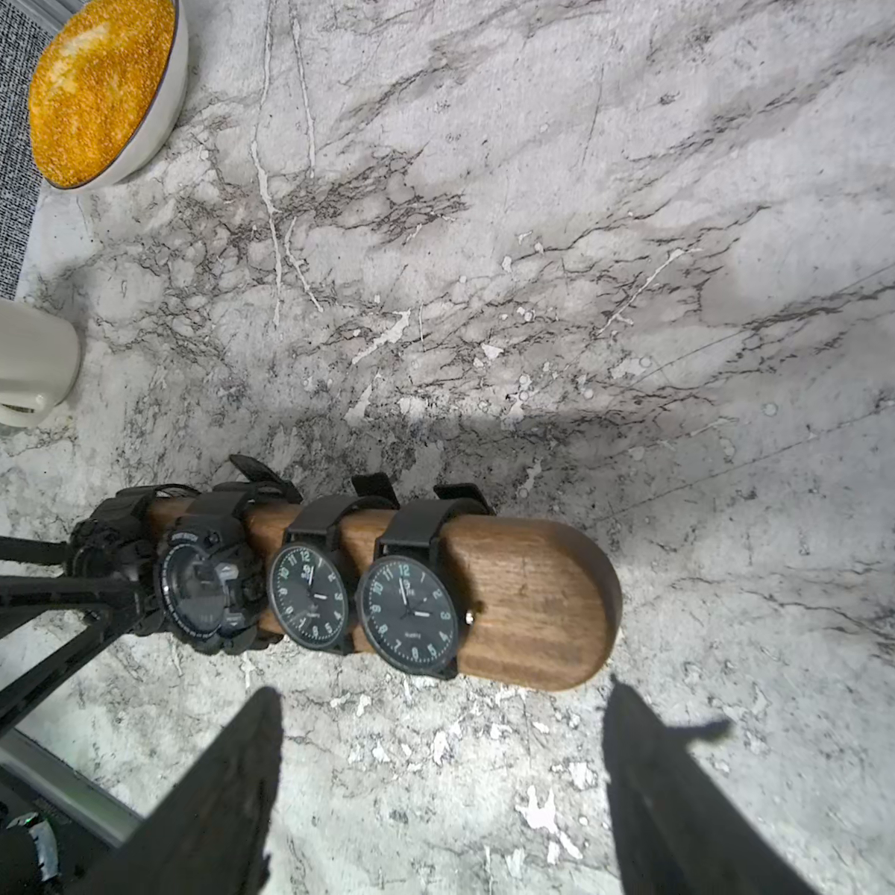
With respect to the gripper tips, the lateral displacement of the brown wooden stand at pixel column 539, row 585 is 0.030m to the right.
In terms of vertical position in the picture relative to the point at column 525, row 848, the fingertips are further up.
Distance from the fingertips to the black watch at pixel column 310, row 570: 0.111m.
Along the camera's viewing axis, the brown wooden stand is 0.160m out.
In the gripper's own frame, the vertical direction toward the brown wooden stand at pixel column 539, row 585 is down.
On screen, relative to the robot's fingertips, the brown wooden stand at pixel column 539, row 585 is higher.
